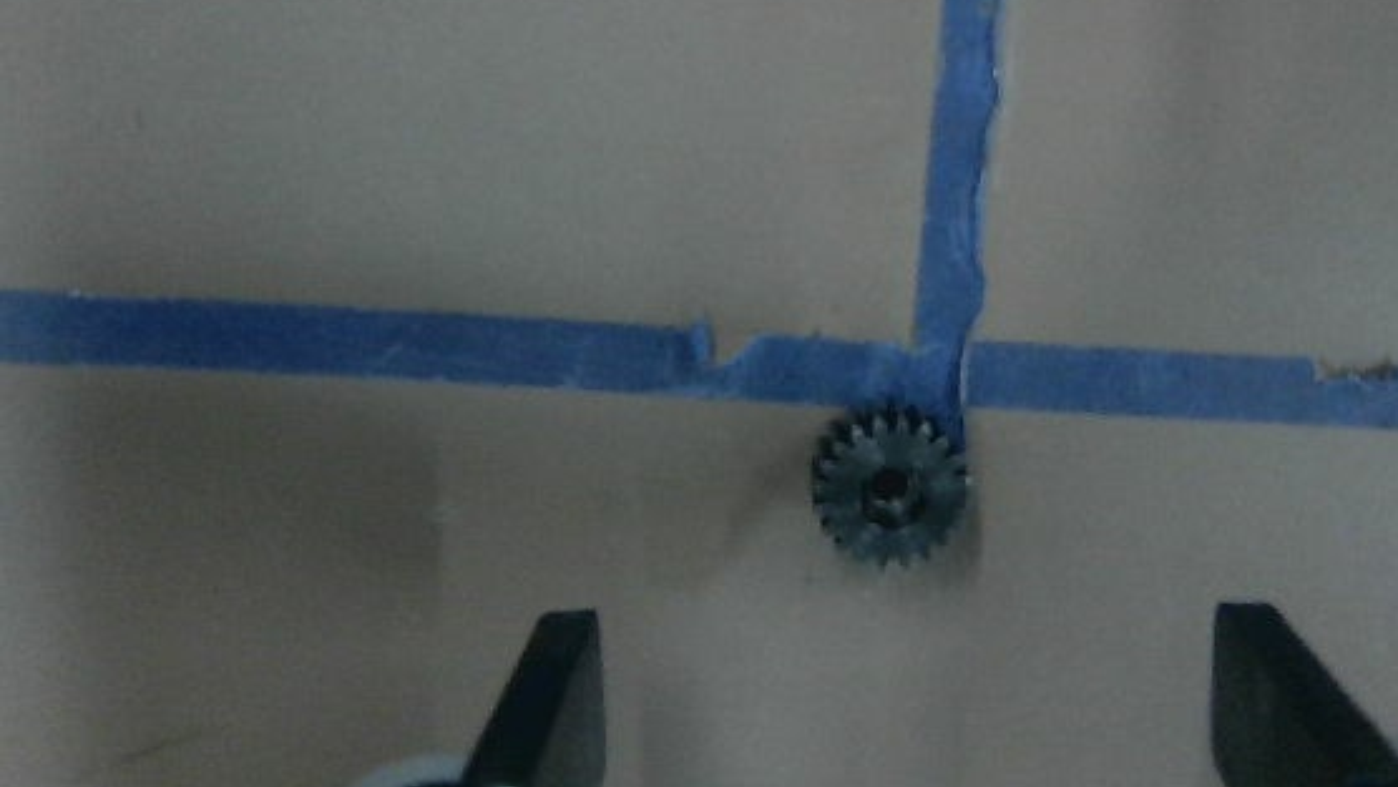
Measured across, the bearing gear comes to 0.022 m.
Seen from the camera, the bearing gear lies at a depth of 0.165 m.
